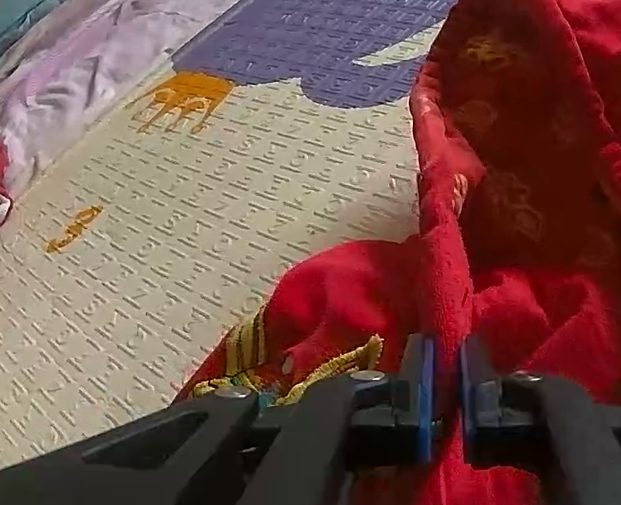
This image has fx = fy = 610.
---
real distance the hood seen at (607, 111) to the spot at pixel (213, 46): 40.2 centimeters
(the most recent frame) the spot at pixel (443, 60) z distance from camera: 30.7 centimeters
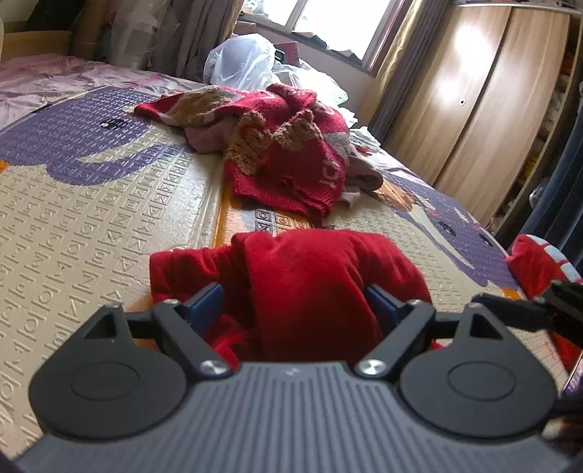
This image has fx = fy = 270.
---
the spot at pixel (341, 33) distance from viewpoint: 188.8 centimeters
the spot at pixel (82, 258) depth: 16.1 centimeters
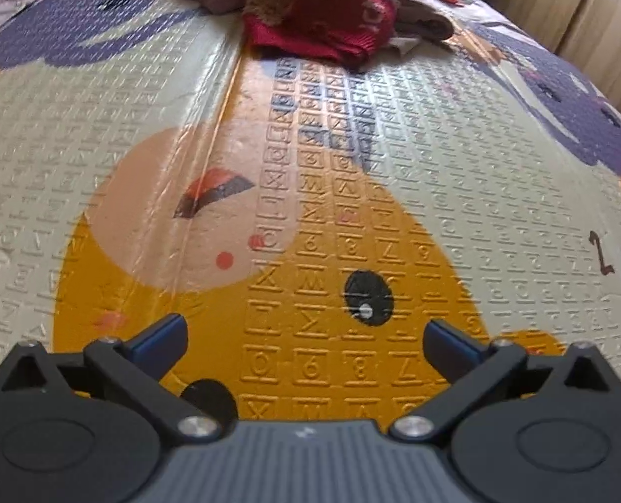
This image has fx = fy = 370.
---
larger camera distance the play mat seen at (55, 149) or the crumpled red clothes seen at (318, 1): The crumpled red clothes
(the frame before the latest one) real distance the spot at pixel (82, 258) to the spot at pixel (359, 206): 40.6 centimeters
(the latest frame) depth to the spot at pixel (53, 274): 17.1 centimeters
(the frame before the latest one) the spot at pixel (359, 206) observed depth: 45.3 centimeters
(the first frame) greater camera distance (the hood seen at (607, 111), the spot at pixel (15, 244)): The spot at pixel (15, 244)
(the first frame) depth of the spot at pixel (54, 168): 51.3 centimeters
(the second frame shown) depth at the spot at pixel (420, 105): 162.7 centimeters
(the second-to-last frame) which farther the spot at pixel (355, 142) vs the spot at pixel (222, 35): The spot at pixel (222, 35)
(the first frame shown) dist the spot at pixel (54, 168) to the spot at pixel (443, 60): 36.3 centimeters
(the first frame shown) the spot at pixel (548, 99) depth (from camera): 27.9 centimeters
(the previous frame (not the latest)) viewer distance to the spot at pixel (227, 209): 30.4 centimeters
